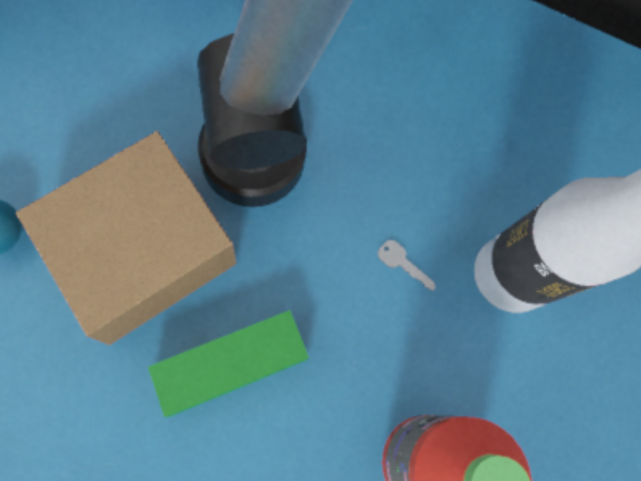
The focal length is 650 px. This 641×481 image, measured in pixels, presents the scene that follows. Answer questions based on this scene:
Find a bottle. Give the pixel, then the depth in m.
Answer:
(459, 476), 0.349 m

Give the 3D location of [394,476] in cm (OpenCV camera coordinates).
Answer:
(4.7, 15.1, 42.8)

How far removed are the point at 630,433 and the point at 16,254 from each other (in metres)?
0.474

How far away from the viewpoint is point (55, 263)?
1.375ft

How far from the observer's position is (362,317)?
0.495 meters

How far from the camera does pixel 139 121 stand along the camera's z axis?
20.41 inches

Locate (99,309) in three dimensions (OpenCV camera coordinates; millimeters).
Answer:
(-144, 44, 414)

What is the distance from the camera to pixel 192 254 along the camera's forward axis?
429mm

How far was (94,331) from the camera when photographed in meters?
0.412

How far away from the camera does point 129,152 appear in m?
0.442

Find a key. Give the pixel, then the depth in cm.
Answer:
[401, 260], 50.5 cm

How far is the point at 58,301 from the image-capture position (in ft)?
1.568

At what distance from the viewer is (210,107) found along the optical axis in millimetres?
399
